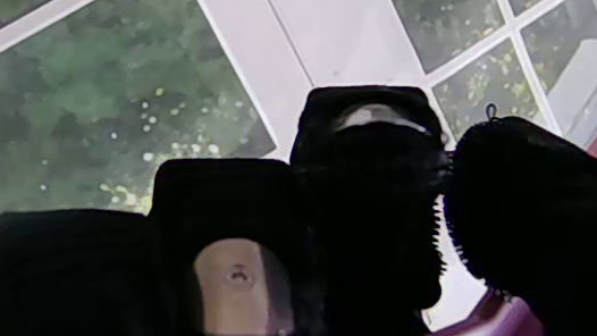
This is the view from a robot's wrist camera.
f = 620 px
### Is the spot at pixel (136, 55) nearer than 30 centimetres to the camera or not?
No.

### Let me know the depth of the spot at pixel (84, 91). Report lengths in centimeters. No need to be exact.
About 46 centimetres.

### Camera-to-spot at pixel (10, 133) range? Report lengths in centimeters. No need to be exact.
About 45 centimetres.

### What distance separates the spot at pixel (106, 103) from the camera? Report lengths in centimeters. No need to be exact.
About 47 centimetres.

